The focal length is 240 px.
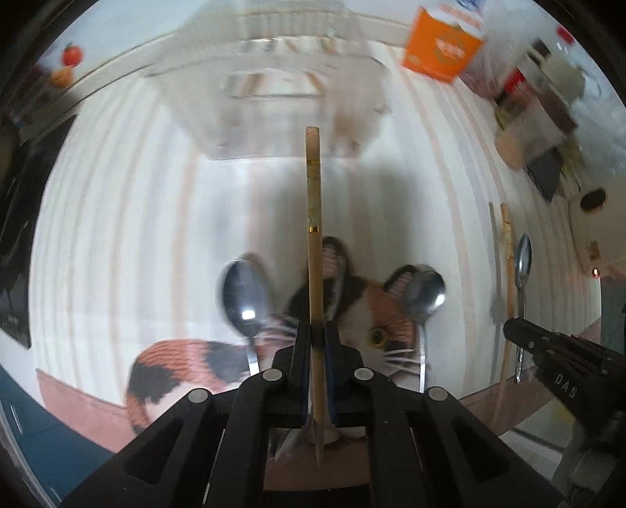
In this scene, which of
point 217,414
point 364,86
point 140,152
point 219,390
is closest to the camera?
point 217,414

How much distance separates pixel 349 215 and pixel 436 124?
0.170 meters

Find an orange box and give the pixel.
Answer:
(442, 47)

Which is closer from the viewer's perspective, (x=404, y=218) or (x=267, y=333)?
(x=267, y=333)

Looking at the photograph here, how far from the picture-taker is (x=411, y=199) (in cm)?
19.4

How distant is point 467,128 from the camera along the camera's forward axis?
0.727ft

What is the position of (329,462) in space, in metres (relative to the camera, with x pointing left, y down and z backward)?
(-0.012, 0.160, -0.148)

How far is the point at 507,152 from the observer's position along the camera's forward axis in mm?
203

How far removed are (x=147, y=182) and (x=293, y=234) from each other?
6.25 inches

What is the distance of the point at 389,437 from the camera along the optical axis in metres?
0.048

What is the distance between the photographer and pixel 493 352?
177 millimetres

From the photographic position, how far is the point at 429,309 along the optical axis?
0.176m

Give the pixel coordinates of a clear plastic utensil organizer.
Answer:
[269,89]

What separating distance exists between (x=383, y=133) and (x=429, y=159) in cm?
5.4

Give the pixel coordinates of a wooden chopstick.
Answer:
(314, 234)

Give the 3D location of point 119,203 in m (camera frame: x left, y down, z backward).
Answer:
(0.200, -0.065, -0.177)

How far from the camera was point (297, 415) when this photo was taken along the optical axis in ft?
0.209

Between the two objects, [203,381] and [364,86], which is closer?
[364,86]

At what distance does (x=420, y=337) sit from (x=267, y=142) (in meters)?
0.206

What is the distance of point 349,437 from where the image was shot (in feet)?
0.501
